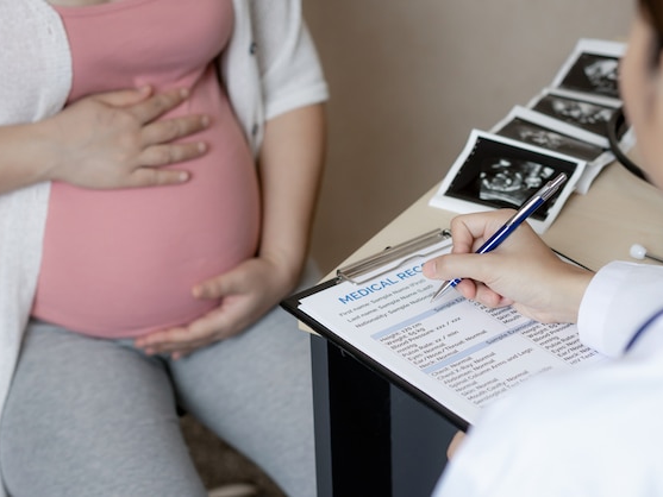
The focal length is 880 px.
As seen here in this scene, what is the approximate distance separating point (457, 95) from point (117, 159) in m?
0.84

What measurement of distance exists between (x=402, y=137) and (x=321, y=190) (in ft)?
0.76

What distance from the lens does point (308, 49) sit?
1.19 m

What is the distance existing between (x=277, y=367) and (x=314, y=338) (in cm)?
24

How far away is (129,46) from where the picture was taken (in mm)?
992

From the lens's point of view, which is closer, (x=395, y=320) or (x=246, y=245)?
(x=395, y=320)

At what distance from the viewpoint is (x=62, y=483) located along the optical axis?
90 cm

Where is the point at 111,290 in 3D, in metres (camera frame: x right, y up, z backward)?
(-0.25, -0.05, -1.00)

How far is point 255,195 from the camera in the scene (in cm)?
111

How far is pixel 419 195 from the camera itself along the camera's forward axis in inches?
71.3

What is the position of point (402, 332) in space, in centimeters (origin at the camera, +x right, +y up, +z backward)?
(6, -7, -74)

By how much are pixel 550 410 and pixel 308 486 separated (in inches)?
22.5

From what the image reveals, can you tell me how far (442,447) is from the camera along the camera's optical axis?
106 cm

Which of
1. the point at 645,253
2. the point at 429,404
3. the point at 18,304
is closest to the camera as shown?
the point at 429,404

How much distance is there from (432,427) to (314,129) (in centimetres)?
43

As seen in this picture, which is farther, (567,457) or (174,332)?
(174,332)

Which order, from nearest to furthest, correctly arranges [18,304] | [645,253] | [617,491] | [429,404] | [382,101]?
[617,491] < [429,404] < [645,253] < [18,304] < [382,101]

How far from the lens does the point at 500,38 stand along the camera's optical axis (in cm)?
155

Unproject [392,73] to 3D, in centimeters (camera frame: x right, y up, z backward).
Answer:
(12, 33, -168)

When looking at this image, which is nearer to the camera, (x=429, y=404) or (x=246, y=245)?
(x=429, y=404)

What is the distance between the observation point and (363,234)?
1892mm

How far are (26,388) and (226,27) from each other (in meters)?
0.47

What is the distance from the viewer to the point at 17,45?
94cm
